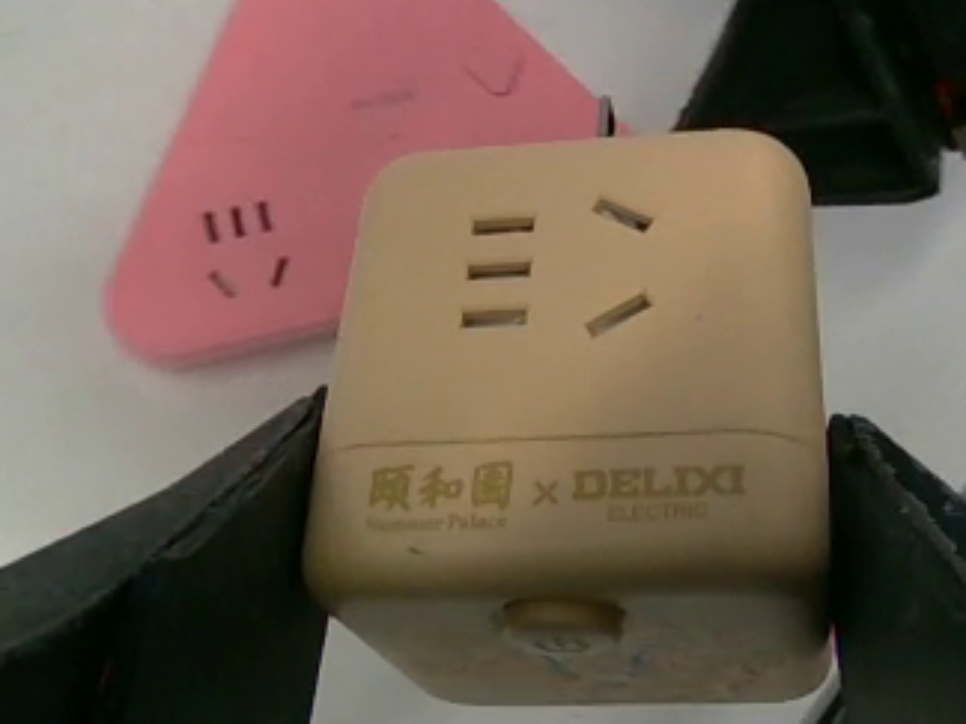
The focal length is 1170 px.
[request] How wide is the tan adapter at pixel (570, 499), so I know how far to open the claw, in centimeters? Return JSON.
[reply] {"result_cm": 5.5}
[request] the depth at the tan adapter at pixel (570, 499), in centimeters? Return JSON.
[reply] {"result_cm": 11.8}
